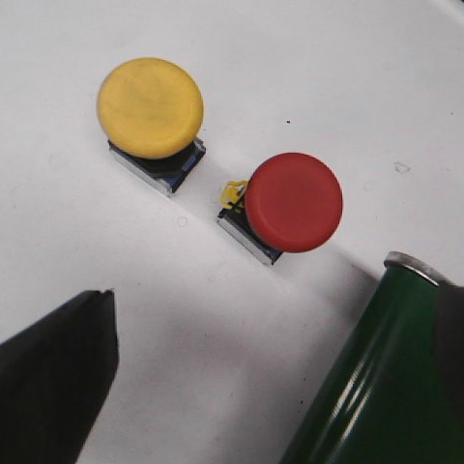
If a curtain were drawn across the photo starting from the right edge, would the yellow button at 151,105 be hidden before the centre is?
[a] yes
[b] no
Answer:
[b] no
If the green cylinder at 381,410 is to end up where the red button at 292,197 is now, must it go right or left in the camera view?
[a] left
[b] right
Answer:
[a] left
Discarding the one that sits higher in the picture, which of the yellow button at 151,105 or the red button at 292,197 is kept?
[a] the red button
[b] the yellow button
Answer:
[a] the red button
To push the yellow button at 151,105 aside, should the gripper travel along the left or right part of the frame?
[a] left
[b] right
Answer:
[a] left
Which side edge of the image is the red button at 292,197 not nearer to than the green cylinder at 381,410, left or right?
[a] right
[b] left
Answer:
[a] right
